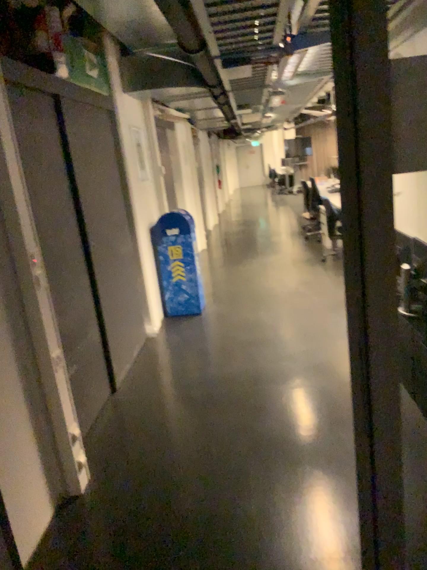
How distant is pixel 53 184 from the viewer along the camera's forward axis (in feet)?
8.97

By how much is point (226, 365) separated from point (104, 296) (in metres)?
1.06

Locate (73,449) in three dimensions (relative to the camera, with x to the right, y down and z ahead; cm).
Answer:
(-69, 84, 234)

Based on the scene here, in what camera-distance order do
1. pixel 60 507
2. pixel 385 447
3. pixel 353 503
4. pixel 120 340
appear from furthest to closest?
pixel 120 340, pixel 60 507, pixel 353 503, pixel 385 447

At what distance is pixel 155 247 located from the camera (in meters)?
4.86

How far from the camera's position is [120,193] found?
3943mm

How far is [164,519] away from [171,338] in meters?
2.27

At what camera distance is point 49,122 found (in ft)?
9.06

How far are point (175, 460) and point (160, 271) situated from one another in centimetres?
259

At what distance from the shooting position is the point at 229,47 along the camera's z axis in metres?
2.44

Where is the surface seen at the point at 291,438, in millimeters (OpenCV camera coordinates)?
(429, 869, 2588)

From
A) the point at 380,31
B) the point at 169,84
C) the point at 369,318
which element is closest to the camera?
the point at 380,31

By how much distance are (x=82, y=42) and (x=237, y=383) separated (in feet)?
8.54

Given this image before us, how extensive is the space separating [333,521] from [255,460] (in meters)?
0.54

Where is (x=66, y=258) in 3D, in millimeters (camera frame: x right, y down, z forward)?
(-876, -123, 2859)

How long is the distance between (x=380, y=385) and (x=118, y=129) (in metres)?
3.57

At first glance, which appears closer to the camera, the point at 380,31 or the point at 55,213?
the point at 380,31

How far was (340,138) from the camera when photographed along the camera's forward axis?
94 cm

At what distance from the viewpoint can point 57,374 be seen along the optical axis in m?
2.23

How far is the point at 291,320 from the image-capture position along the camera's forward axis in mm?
4301

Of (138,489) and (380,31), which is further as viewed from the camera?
(138,489)

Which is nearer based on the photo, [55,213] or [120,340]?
[55,213]

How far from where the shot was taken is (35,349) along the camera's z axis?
7.06ft
